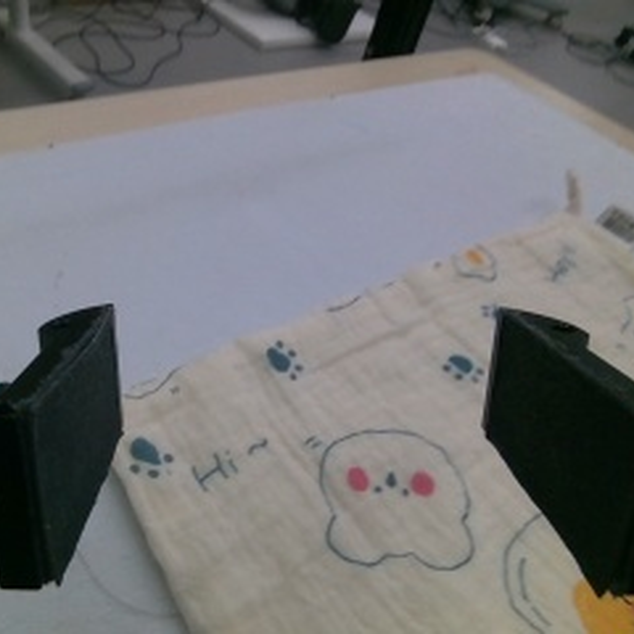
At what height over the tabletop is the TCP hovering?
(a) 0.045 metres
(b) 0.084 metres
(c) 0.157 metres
b
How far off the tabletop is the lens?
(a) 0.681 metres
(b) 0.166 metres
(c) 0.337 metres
b
